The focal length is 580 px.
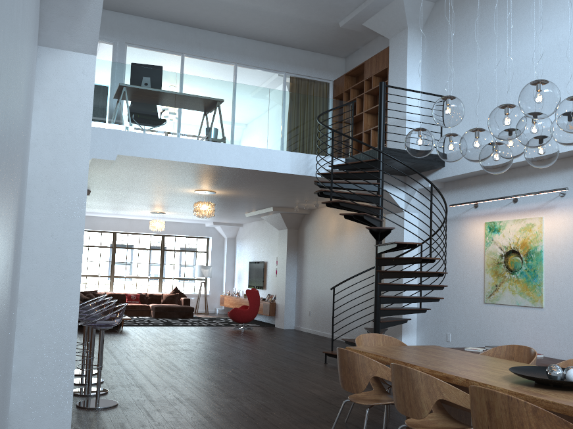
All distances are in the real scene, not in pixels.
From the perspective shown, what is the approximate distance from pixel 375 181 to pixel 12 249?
27.8 ft

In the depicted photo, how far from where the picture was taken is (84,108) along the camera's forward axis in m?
3.21

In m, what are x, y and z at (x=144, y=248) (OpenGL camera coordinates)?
(-4.69, -1.13, -19.28)

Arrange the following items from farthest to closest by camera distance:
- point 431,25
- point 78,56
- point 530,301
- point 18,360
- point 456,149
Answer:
point 431,25 → point 530,301 → point 456,149 → point 78,56 → point 18,360

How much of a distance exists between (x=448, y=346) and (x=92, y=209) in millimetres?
10972

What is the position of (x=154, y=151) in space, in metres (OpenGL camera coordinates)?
(-1.94, 0.92, -8.56)

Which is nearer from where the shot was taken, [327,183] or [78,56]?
[78,56]

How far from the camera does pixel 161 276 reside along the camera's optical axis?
19346 millimetres

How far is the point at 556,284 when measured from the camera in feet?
24.4

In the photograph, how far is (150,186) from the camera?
451 inches

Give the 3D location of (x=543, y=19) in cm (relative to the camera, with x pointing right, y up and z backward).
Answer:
(352, 267, -799)

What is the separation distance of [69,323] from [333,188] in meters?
6.27

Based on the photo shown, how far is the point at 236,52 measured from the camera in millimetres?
12324

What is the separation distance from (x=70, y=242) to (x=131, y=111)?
18.9ft

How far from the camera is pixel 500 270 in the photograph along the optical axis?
834 cm

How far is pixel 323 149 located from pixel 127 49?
467cm

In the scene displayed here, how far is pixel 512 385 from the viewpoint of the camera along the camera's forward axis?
3.51 m

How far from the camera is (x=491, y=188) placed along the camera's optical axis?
868cm

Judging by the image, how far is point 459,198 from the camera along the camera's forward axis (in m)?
9.32

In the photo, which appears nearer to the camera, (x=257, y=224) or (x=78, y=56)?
(x=78, y=56)

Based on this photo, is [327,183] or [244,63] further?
[244,63]

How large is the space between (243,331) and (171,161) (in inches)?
246

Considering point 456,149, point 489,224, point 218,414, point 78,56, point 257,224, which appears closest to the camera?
point 78,56
